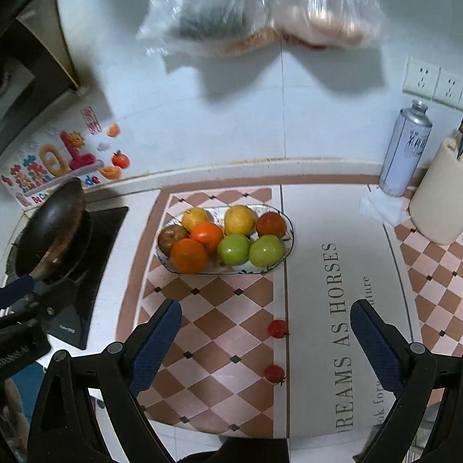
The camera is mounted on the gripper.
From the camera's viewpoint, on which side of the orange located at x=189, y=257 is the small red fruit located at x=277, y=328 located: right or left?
Right
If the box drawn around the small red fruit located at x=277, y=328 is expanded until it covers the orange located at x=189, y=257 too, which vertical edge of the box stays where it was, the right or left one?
Right
